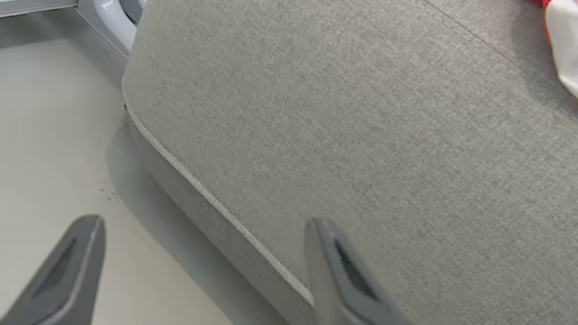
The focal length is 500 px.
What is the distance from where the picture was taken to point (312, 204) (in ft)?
1.25

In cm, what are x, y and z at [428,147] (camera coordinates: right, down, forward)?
(8.4, -0.8, 33.1)

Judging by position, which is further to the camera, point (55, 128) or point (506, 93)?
point (55, 128)

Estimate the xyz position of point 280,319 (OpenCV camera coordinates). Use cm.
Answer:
(-0.7, 16.4, 52.0)

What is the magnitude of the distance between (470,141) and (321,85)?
9.8 centimetres

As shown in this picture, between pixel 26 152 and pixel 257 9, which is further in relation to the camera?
pixel 26 152

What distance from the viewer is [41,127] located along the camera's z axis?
1.791ft

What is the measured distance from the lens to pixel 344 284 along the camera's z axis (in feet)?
0.31

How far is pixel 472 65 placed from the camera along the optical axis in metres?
0.33

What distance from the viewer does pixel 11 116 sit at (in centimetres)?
53.3

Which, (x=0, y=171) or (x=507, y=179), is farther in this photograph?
(x=0, y=171)

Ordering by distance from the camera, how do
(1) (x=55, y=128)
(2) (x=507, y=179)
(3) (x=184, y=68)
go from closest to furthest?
(2) (x=507, y=179) < (3) (x=184, y=68) < (1) (x=55, y=128)

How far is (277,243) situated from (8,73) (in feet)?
1.35

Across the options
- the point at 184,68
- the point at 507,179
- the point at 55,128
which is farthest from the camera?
the point at 55,128

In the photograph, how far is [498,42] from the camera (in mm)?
329

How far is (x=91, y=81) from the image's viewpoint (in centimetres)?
65.1

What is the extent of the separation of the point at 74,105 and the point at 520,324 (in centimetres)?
51.7

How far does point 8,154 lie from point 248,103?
28.7 cm

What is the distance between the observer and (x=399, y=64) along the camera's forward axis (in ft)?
1.10

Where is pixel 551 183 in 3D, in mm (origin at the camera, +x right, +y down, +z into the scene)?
(144, 13, 309)

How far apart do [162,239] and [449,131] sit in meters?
0.32

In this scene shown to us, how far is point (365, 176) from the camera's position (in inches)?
13.87

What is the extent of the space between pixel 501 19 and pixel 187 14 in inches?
8.46
